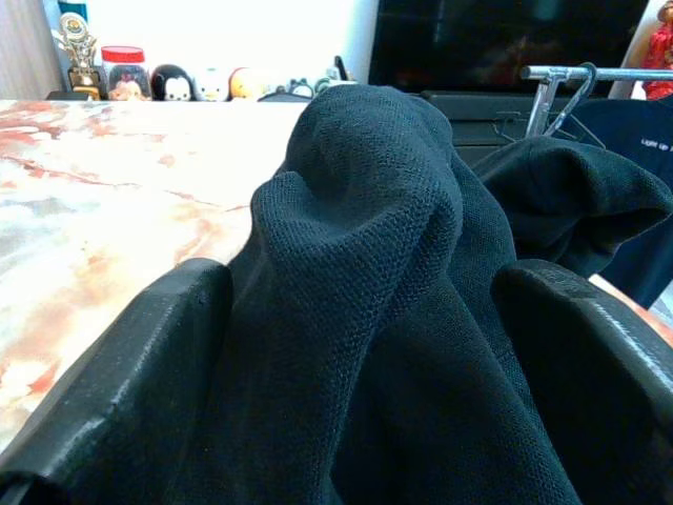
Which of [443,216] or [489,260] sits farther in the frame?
[489,260]

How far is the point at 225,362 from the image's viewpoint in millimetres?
87

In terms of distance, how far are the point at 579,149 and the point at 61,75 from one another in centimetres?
125.5

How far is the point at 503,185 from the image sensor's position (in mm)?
163

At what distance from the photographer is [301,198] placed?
8.7cm

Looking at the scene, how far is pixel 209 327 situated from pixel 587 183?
0.13 metres

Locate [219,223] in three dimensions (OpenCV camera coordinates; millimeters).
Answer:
(-100, -21, 348)

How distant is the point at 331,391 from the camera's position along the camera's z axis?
0.06m

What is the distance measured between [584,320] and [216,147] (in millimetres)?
487

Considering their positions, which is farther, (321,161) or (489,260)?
(489,260)

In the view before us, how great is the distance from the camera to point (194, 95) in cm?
120.2

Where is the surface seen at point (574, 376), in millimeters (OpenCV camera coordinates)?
(40, 22, 72)

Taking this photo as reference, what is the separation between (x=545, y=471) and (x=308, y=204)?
69 mm

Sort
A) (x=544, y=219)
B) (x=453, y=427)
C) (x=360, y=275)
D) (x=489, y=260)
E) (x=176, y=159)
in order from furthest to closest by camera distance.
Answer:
(x=176, y=159) → (x=544, y=219) → (x=489, y=260) → (x=453, y=427) → (x=360, y=275)

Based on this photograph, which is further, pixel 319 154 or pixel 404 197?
pixel 319 154

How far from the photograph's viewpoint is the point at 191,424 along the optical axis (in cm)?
7.6

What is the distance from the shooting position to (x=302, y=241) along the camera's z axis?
68 mm

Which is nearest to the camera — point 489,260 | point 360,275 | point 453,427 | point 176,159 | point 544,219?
point 360,275

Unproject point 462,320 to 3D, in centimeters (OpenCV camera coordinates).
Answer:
(3.0, 1.8, 10.4)

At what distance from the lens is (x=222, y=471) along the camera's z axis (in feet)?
0.24

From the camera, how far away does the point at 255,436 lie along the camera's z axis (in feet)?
0.23

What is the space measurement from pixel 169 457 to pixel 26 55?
1.08 m

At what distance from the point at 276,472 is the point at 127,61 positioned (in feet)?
4.09
